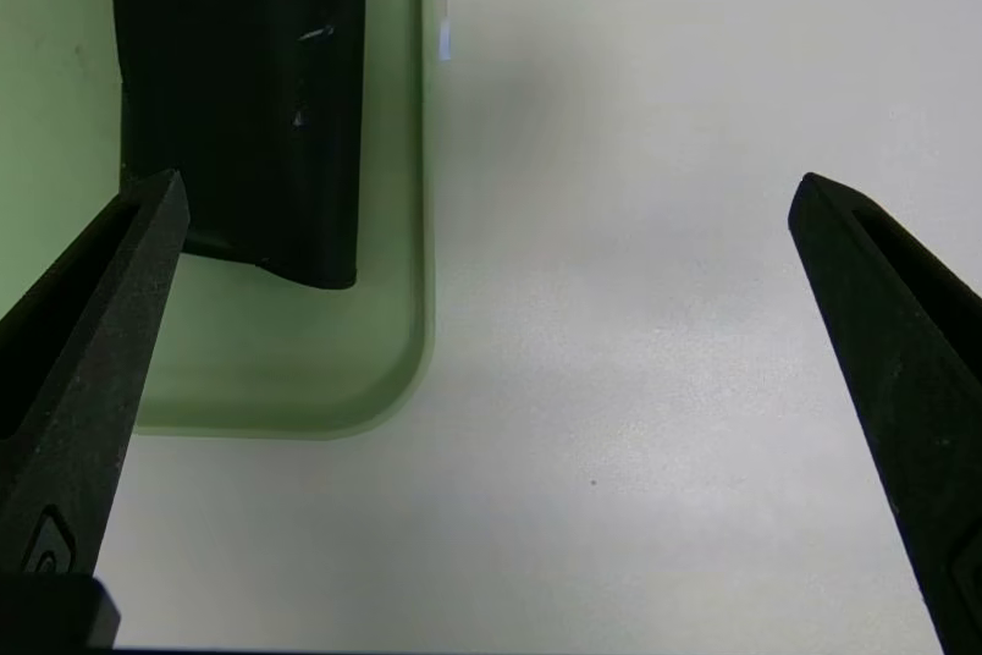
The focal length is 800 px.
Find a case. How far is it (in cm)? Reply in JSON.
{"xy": [241, 36], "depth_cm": 19.5}
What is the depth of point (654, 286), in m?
0.233
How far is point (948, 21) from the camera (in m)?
0.218
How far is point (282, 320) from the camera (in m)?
0.243
